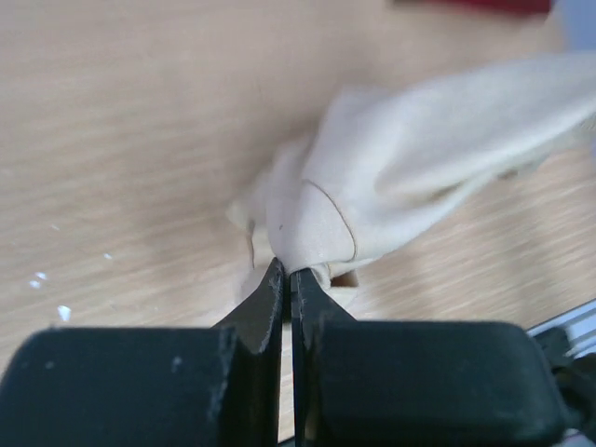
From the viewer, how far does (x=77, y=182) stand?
395 mm

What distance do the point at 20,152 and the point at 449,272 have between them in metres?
0.54

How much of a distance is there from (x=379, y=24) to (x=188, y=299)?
440 mm

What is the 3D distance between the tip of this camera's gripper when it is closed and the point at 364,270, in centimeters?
33.6

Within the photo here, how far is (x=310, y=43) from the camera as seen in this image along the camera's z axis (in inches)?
18.62

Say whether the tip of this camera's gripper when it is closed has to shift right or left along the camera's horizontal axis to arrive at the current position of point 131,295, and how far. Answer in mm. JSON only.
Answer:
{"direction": "left", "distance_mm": 181}

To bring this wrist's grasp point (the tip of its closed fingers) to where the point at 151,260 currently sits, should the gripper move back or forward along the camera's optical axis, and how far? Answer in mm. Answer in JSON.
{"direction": "forward", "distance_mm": 259}

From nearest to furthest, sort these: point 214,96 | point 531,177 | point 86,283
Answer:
point 86,283 < point 214,96 < point 531,177

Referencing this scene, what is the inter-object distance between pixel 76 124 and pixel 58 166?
0.166ft

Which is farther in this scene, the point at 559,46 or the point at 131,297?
the point at 559,46

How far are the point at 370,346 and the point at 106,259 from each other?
0.42 metres

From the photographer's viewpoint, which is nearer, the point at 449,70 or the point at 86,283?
the point at 86,283

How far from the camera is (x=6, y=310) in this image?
0.37m

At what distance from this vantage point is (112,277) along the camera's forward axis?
398 mm

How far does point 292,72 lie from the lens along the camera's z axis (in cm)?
46.4

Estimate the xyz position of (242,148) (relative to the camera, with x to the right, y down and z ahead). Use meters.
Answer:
(-0.068, -0.093, 0.442)

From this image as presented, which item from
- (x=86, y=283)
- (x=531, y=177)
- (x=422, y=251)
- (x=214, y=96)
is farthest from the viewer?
(x=531, y=177)

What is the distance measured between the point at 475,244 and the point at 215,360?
0.55 m

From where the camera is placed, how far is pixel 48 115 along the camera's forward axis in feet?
1.29

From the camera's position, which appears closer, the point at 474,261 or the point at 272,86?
the point at 272,86

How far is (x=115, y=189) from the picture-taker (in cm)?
40.4

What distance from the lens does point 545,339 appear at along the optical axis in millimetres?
526

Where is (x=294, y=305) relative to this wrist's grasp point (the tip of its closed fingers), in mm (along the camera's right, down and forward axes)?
(2, 4, -47)

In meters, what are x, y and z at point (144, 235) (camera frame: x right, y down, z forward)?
(-0.173, 0.011, 0.409)

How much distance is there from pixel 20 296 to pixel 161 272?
14.0cm

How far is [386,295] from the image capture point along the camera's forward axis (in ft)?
1.56

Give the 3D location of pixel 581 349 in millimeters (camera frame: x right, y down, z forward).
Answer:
(428, 188, 547)
